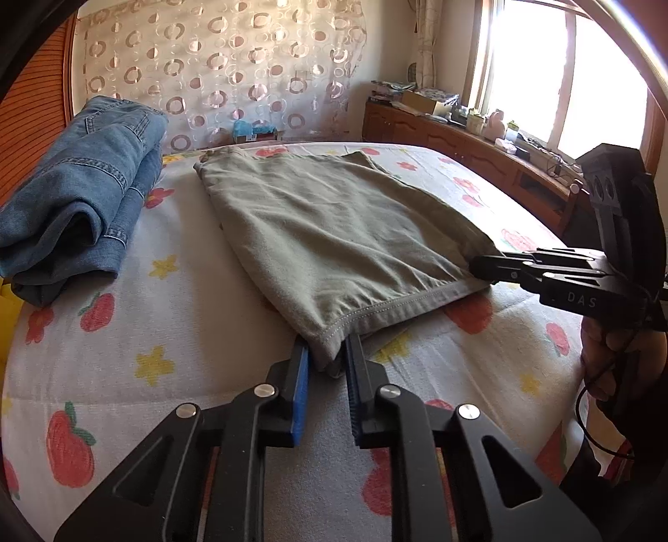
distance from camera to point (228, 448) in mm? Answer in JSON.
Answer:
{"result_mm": 50}
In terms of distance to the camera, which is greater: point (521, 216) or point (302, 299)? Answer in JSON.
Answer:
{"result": "point (521, 216)"}
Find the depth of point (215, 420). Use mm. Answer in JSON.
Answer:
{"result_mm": 64}
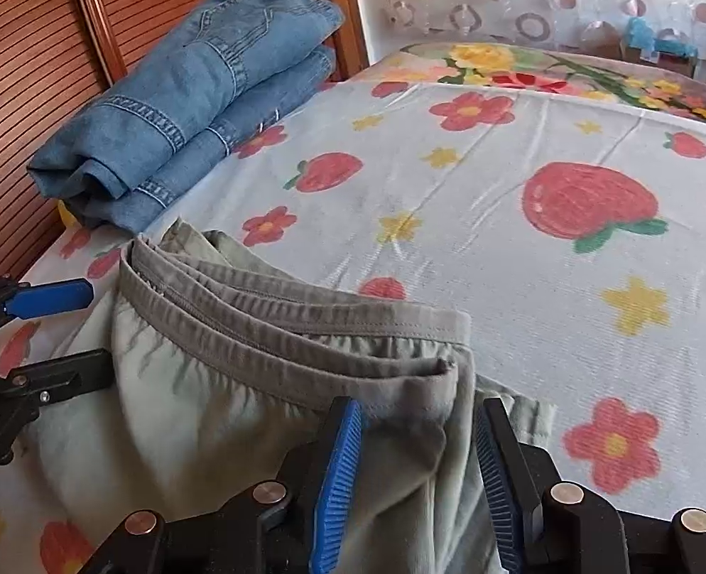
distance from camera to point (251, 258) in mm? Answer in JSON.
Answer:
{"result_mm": 223}
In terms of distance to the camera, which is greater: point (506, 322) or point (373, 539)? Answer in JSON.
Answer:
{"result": "point (506, 322)"}
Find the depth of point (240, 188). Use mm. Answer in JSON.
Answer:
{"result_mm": 296}
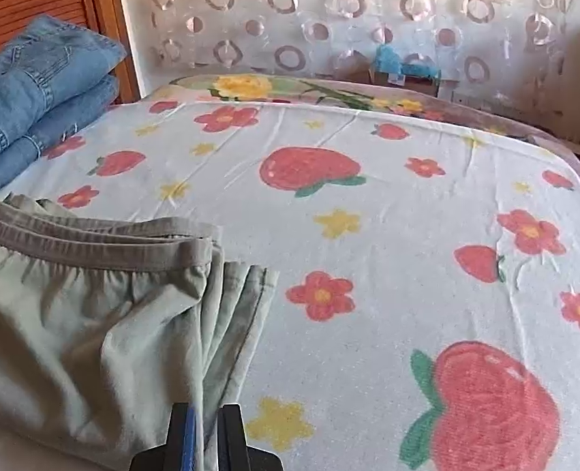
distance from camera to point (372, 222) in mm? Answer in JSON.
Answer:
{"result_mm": 264}
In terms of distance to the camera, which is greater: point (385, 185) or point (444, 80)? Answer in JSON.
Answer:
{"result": "point (444, 80)"}
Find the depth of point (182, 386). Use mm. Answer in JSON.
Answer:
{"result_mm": 160}
